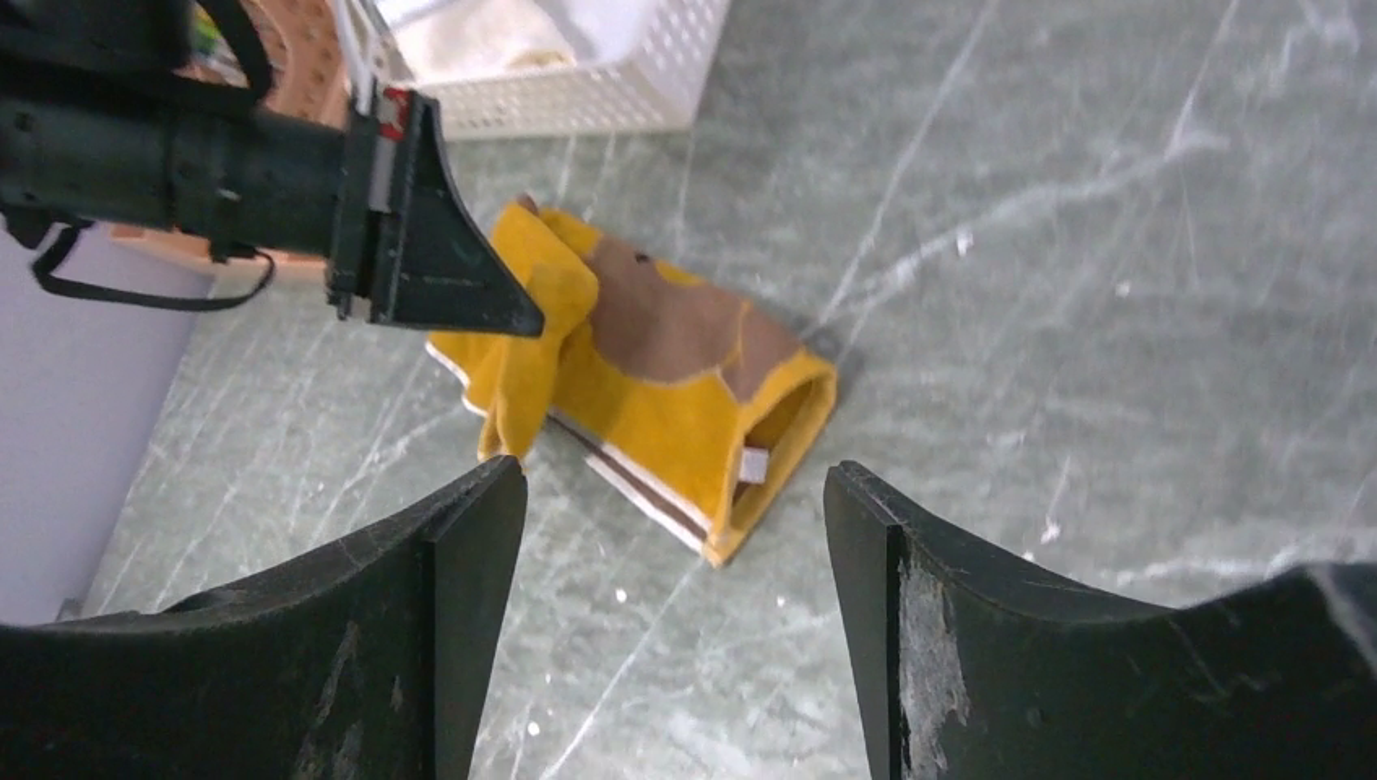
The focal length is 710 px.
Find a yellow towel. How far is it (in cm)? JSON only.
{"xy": [666, 372], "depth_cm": 41.5}
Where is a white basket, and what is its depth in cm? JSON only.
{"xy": [634, 93], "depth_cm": 43.4}
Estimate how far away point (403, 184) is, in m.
0.289
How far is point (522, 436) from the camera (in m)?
0.402
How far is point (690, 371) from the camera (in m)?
0.407
